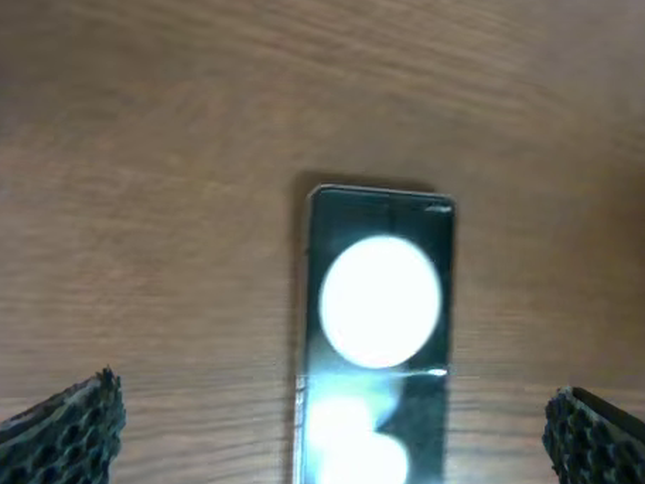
Input: Does the point at 562,460 fall at a range of less than 1.5 in from the camera? True or false?
Output: False.
Input: depth from camera for the point at 108,57
Use inches.
Output: The camera is 7 in from the point at 108,57.
Input: What's the depth to the point at 109,248? Use inches.
Output: Somewhere near 7 in.
Input: depth of the point at 451,57 relative to the point at 89,27, how much more
Use inches.
Output: The point at 451,57 is farther by 2 in.
Input: Range to the point at 89,89? Use inches.
Output: Around 7 in.
Input: depth from camera for the point at 589,109
Use inches.
Output: That's 10 in.
